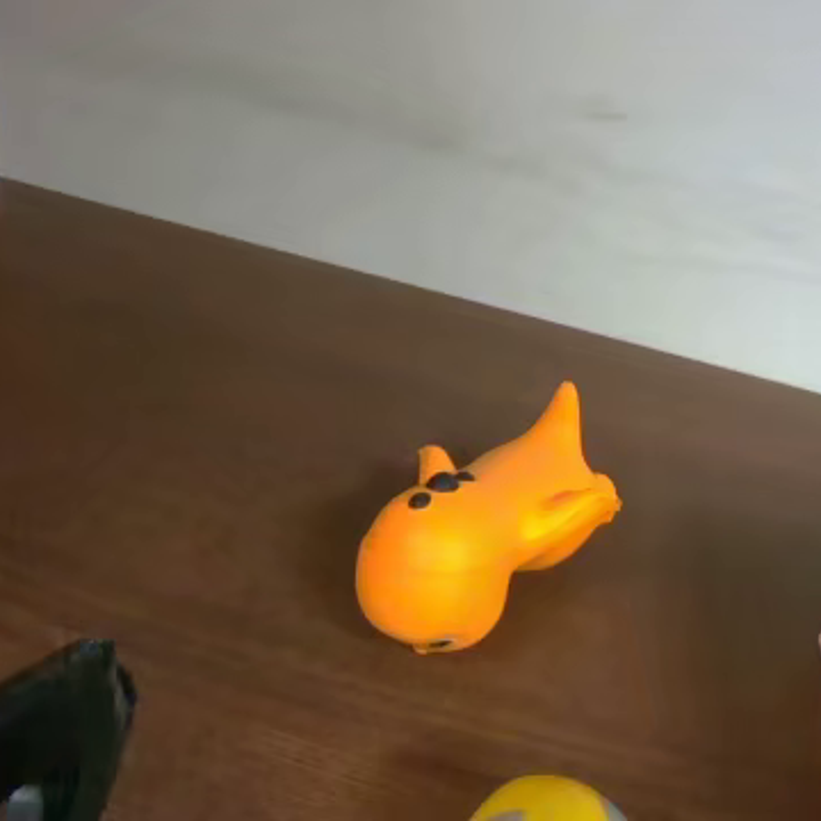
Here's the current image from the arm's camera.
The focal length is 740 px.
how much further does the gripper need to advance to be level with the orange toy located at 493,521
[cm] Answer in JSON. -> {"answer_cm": 17.8}
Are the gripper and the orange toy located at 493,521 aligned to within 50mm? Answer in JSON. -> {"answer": false}
